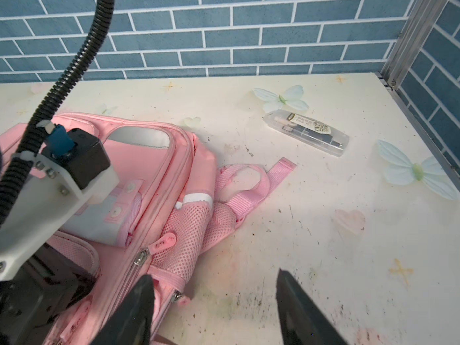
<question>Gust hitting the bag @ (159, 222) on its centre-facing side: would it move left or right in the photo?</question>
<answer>left</answer>
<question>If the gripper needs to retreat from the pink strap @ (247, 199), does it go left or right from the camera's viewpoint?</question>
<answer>left</answer>
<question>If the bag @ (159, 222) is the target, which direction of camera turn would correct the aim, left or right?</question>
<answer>left</answer>
